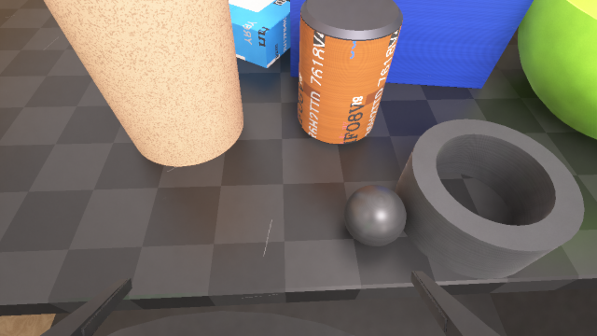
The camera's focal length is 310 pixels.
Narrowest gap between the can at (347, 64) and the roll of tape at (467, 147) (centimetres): 4.8 cm
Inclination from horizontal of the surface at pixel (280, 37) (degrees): 90°
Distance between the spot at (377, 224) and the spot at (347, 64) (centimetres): 11.1 cm
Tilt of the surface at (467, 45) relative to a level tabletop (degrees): 90°
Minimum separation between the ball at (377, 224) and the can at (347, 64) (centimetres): 6.2 cm
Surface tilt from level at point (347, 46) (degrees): 90°
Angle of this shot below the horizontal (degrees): 52°
